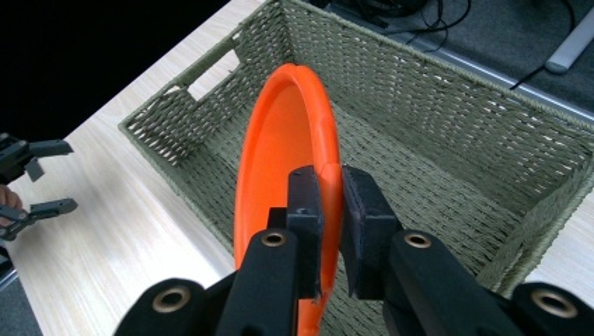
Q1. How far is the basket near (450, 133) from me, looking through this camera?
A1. 349 millimetres

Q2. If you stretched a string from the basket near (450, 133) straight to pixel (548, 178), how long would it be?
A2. 101 millimetres

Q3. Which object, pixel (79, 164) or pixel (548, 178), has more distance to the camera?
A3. pixel (79, 164)

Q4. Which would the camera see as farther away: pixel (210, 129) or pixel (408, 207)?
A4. pixel (210, 129)

